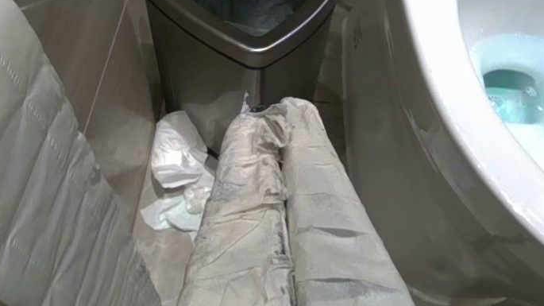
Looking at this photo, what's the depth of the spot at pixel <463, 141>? approx. 0.402 m
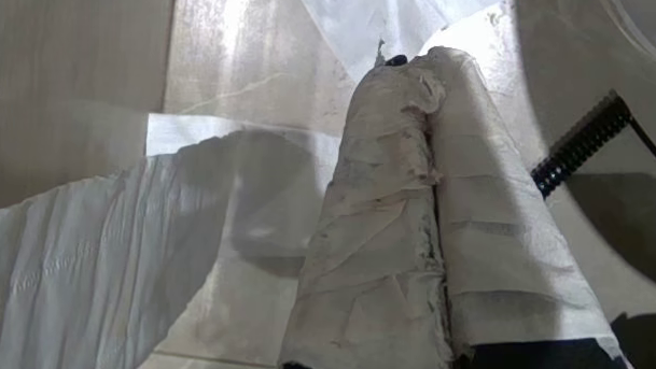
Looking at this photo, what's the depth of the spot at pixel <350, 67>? approx. 0.583 m
